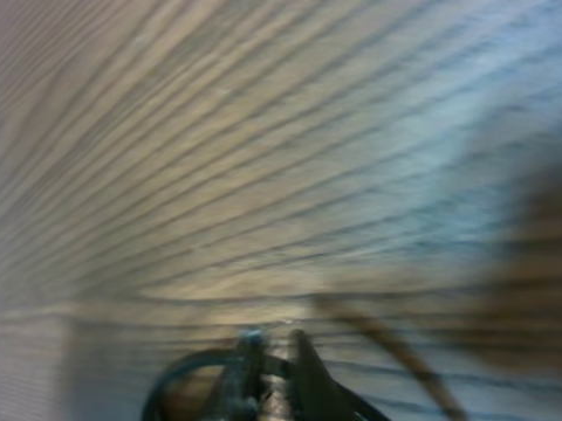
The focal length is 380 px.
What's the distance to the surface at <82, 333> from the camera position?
Roughly 20.0 centimetres.

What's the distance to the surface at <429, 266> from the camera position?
Roughly 10.1 centimetres.

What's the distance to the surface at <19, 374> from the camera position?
Roughly 24.7 centimetres.

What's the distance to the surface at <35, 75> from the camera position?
Roughly 20.8 centimetres.

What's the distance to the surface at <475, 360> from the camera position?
Roughly 9.7 centimetres.

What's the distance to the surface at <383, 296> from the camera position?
Roughly 10.9 centimetres.

